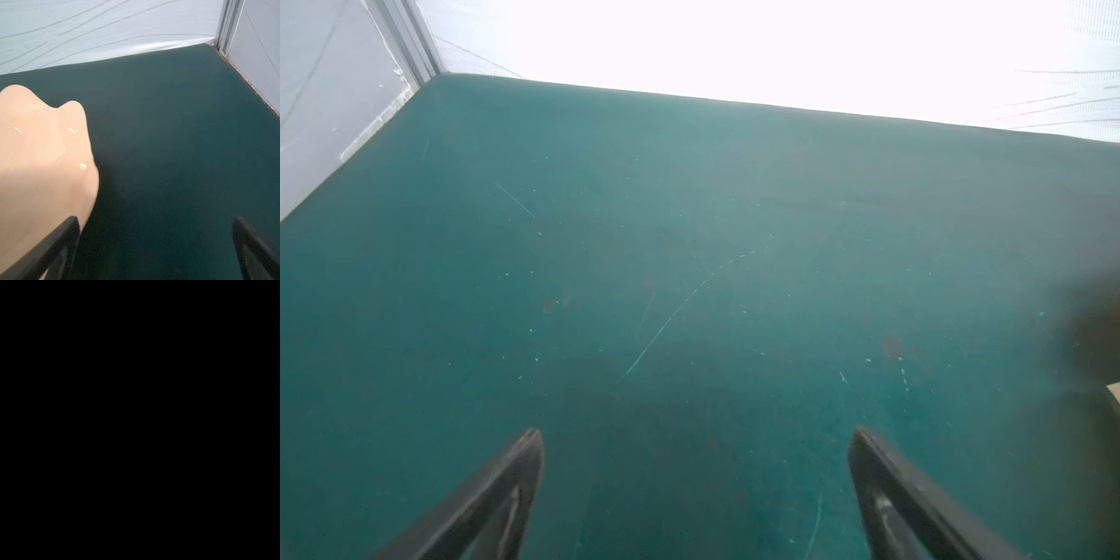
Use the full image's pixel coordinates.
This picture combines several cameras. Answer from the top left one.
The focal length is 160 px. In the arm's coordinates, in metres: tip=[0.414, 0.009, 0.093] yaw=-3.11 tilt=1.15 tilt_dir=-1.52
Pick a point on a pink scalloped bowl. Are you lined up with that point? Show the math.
Pink scalloped bowl: pixel (9, 170)
Going straight down, the gripper lands at: (153, 243)
Gap right in the picture: about -0.178 m
Gap up in the picture: about 0.072 m
Picture right, in the arm's axes = (cos(yaw), sin(yaw)) = (cos(-3.11), sin(-3.11)) = (-1.000, -0.032)
Picture up, in the arm's axes = (-sin(yaw), cos(yaw)) = (0.032, -1.000)
Move = gap right * picture right + gap up * picture up = -0.178 * (-1.000, -0.032) + 0.072 * (0.032, -1.000) = (0.180, -0.066) m
Goal = tip + move = (0.414, 0.009) + (0.180, -0.066) = (0.594, -0.057) m
Distance to move = sqrt(0.180^2 + (-0.066)^2) = 0.192 m
Lined up (within 0.02 m)? 0.192 >= 0.02, so no
